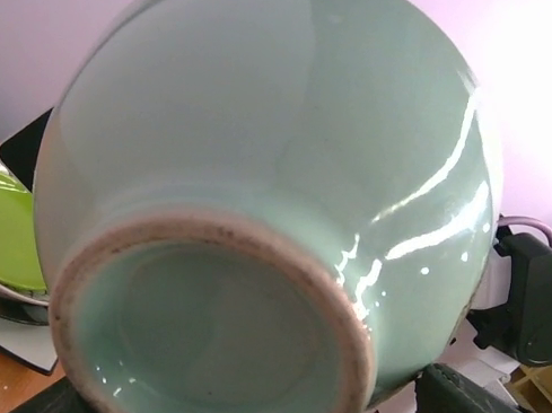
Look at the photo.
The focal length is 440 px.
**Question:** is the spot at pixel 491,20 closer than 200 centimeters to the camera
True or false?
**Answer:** True

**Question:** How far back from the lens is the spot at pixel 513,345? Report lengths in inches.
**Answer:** ~14.1 inches

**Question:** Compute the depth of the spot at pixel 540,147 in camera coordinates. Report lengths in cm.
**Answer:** ~68.4 centimeters

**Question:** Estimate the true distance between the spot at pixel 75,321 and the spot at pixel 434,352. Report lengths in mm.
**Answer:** ~67 millimeters

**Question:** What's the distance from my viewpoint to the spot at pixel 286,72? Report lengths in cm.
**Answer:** ~7.7 centimeters

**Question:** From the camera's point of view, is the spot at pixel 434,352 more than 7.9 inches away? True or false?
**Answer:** False

